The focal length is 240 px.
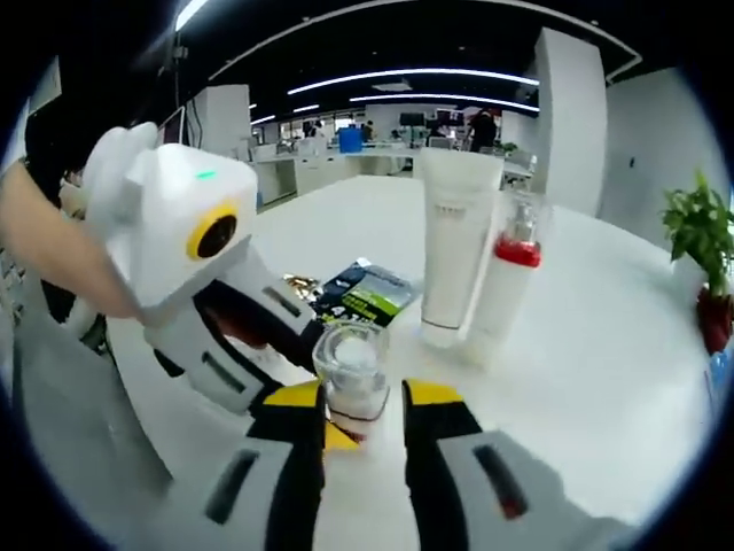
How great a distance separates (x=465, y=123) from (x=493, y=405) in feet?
16.697

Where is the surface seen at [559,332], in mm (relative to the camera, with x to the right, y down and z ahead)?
(245, 73, 223)

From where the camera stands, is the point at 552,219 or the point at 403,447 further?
the point at 552,219

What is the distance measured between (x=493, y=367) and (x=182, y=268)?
10.05 inches

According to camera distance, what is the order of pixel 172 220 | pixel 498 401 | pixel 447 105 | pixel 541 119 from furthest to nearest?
1. pixel 447 105
2. pixel 541 119
3. pixel 498 401
4. pixel 172 220

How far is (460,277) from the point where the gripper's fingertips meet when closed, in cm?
10.2

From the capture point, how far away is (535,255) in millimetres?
136

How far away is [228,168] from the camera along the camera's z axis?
3.14 inches

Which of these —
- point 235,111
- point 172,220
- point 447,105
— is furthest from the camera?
point 447,105

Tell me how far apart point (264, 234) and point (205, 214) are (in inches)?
19.28

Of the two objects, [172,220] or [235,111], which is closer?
[172,220]

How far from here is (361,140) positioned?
270.6cm

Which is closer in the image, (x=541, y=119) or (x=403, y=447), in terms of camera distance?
(x=403, y=447)

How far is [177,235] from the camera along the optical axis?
6.5cm

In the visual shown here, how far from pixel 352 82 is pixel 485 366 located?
18.783ft

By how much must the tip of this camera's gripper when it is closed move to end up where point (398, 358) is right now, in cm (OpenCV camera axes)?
(2.2, 2.8, 9.7)

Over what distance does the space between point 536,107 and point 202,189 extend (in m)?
6.392

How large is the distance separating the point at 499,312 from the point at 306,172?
3.000 m

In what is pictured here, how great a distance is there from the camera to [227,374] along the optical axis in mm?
96

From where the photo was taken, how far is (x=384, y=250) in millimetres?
418

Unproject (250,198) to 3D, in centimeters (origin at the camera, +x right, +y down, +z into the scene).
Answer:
(-5.0, -3.3, 9.3)

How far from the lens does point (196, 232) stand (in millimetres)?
70

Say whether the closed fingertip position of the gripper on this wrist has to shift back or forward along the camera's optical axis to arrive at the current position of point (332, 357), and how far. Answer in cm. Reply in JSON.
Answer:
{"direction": "back", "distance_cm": 2.4}

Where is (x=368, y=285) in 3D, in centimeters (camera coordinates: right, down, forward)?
(0.5, 1.5, 32.7)

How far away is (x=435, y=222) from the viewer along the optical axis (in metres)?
0.173

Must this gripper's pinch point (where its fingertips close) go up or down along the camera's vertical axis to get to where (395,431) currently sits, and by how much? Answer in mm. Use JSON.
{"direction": "down", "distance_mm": 69}

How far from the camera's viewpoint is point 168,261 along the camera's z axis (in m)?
0.067
